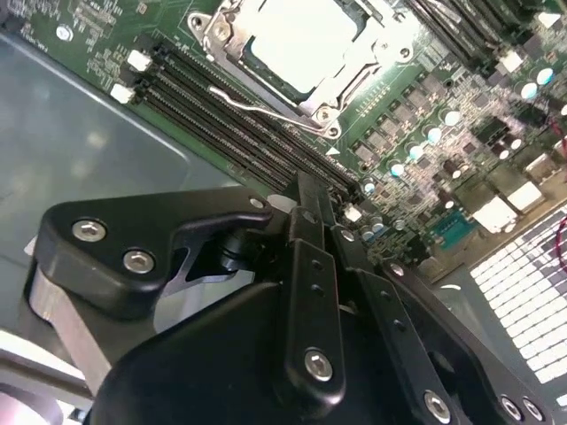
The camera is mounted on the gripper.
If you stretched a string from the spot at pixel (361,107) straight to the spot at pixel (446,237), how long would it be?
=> Approx. 0.112 m
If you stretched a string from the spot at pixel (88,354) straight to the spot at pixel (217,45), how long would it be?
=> Approx. 0.165 m
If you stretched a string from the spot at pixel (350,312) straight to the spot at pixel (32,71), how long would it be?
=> Approx. 0.207 m
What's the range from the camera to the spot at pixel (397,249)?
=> Approx. 0.262 m
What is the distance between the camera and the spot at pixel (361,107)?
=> Approx. 0.204 m
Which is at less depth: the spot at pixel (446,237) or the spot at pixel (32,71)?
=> The spot at pixel (32,71)
